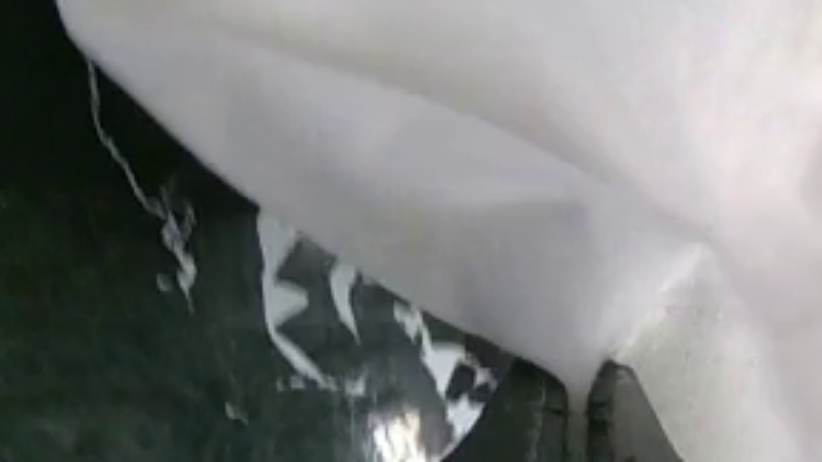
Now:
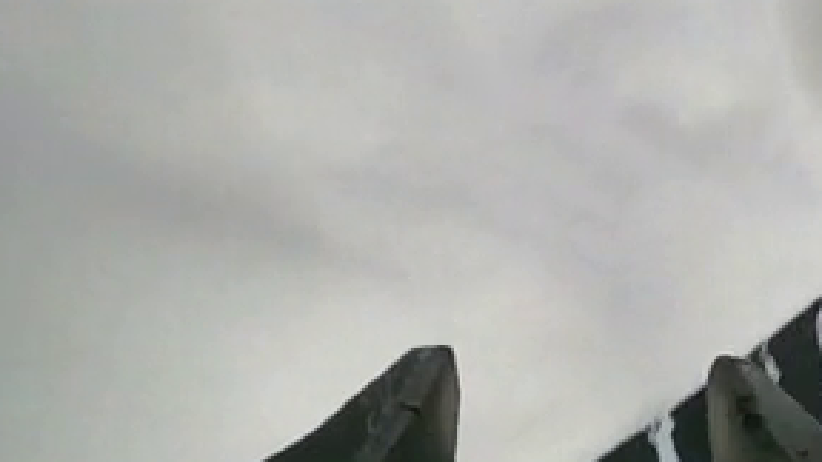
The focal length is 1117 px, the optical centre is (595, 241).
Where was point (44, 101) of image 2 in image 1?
out of view
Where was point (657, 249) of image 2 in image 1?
out of view
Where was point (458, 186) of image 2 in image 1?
out of view
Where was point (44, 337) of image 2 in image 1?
out of view
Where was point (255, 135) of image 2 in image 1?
out of view
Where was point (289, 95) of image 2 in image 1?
out of view
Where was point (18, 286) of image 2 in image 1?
out of view
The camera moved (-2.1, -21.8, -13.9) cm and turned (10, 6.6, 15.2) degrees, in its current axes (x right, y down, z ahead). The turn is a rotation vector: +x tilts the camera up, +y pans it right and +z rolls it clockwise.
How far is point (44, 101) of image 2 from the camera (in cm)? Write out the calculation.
Same point in image 1: out of view, so can't triangulate
Depth ≈ 19.4 cm
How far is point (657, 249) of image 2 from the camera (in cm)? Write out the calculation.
Same point in image 1: out of view, so can't triangulate
Depth ≈ 29.4 cm
